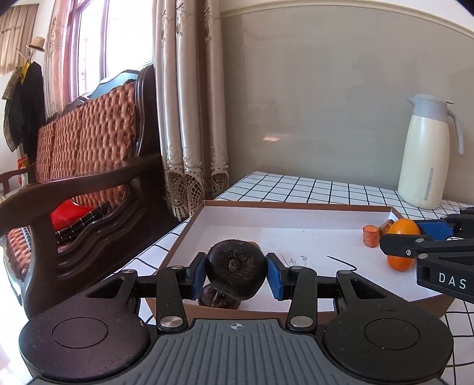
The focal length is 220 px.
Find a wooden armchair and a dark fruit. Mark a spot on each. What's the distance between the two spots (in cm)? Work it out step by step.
Wooden armchair: pixel (99, 152), depth ≈ 75.0 cm
Dark fruit: pixel (236, 265), depth ≈ 13.4 cm
Gap across the image ≈ 60.1 cm
Depth gap = 75.0 - 13.4 = 61.6 cm
Distance = √(gap across the image² + depth gap²) = √(60.1² + 61.6²) = 86.1 cm
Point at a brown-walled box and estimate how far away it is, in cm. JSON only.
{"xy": [321, 237], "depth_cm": 32.7}
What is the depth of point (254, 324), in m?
0.060
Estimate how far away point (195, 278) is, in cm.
10.7
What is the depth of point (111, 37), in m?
0.929
